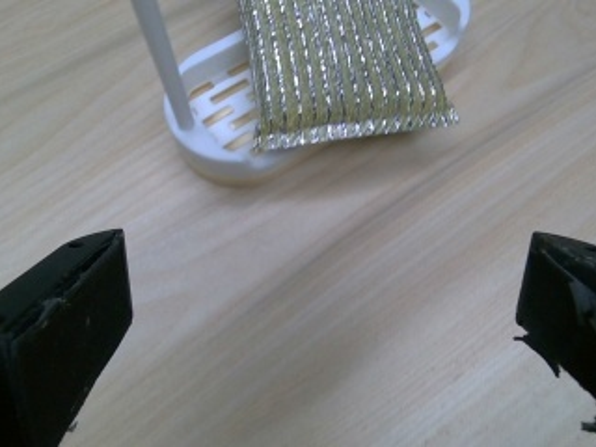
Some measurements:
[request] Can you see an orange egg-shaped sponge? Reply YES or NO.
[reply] NO
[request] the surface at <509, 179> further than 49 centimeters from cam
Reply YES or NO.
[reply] NO
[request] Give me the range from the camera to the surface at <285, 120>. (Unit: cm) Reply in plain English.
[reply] The estimated depth of the surface at <285, 120> from the camera is 17.1 centimeters.
